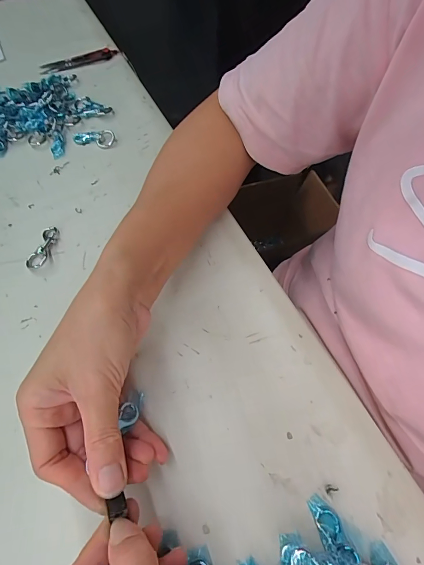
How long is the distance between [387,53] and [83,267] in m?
0.281

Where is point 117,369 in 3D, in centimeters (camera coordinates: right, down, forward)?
(-5.7, 5.2, 20.4)

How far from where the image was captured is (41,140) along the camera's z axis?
1.335 feet

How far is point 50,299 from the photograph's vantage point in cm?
30.4

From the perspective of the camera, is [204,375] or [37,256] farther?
[37,256]

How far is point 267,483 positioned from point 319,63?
285 millimetres

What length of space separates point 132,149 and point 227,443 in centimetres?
32.8

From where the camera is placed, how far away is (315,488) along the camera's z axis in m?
0.227

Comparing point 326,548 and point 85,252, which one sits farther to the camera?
point 85,252

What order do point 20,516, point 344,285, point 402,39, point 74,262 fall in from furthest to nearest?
point 74,262
point 344,285
point 20,516
point 402,39

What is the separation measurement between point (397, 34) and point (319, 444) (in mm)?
259

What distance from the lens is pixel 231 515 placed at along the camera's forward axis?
0.728 feet

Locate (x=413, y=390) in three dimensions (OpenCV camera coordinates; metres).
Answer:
(0.142, 0.076, 0.250)

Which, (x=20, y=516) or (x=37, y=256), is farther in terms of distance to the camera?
(x=37, y=256)

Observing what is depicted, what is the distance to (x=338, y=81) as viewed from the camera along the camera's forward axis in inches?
9.10

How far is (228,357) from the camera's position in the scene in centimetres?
27.2

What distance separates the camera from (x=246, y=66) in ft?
0.986

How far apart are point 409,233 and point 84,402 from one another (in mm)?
221

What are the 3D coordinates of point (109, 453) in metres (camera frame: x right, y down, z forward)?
(-0.059, 0.098, 0.195)

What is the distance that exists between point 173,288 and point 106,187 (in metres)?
0.149

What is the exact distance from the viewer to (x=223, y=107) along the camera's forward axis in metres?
0.295

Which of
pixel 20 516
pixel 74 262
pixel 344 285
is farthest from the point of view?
pixel 74 262

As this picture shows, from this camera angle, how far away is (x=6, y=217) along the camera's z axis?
353 millimetres
